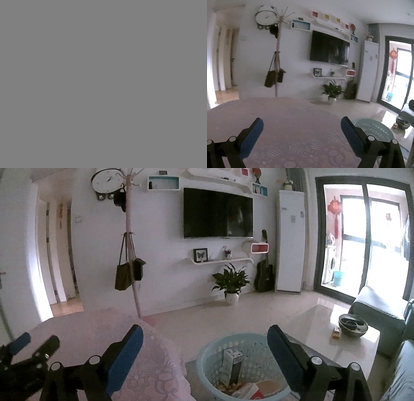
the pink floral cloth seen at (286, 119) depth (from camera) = 28 cm
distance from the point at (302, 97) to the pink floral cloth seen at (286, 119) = 166 cm
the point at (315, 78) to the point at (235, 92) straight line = 215 cm
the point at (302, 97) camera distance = 193 cm
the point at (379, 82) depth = 232 cm
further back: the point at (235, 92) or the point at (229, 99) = the point at (235, 92)
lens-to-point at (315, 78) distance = 197 cm
